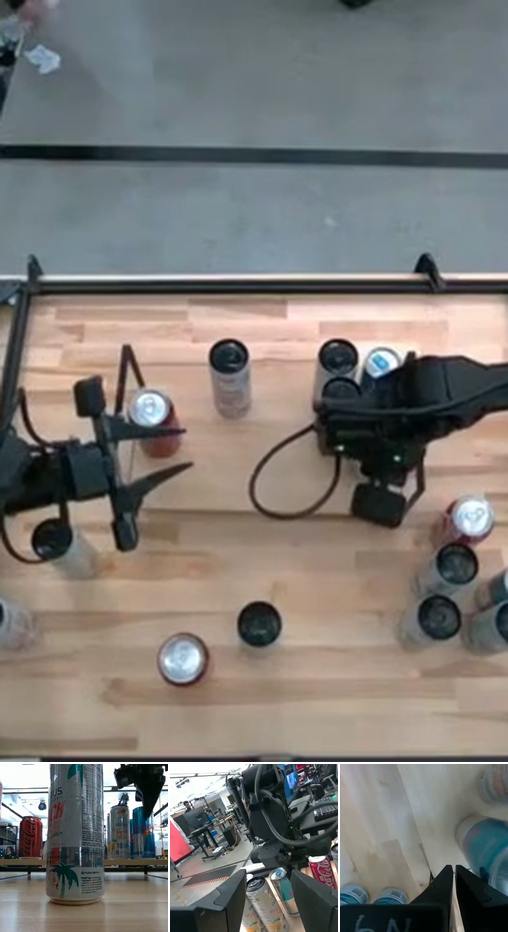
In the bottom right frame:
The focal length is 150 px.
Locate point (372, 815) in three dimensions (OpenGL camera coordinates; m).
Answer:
(-0.081, 0.052, -0.251)

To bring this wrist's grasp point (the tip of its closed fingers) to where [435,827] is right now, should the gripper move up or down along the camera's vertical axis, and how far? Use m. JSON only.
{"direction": "up", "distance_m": 0.045}

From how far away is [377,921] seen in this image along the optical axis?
3.8 centimetres

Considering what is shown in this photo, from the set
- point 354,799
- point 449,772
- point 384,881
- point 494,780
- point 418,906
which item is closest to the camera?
point 418,906

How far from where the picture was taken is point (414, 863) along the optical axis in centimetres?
26.7

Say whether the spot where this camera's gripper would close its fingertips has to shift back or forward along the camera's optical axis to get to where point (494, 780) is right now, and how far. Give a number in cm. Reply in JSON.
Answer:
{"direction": "forward", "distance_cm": 1.9}

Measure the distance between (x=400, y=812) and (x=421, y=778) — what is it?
72mm

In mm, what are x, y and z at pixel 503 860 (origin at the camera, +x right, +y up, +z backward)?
(47, -7, -84)

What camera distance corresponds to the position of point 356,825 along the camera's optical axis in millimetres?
259

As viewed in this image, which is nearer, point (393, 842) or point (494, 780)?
point (494, 780)

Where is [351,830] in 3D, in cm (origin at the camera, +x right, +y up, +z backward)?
(-11.7, 2.8, -26.1)

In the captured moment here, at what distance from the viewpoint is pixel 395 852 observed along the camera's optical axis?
10.44 inches

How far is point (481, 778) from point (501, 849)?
11.5cm

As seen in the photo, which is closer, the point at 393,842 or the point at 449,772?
the point at 449,772

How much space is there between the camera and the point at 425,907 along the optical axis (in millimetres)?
36

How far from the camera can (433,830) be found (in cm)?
20.4

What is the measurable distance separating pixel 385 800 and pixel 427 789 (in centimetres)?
8.1

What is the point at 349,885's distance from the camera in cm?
28.1

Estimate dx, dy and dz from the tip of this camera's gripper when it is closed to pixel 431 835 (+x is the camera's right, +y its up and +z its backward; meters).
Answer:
(-0.013, 0.035, -0.099)

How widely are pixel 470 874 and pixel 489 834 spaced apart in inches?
1.60

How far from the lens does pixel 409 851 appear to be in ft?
0.861

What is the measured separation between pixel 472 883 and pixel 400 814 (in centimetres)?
19.7

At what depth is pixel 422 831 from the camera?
0.206 metres

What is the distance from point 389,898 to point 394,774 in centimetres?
19.1

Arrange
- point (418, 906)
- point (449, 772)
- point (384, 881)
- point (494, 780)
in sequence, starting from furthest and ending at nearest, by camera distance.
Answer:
1. point (384, 881)
2. point (449, 772)
3. point (494, 780)
4. point (418, 906)

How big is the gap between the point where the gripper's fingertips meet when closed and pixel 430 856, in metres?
0.108

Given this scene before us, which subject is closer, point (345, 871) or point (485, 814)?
point (485, 814)
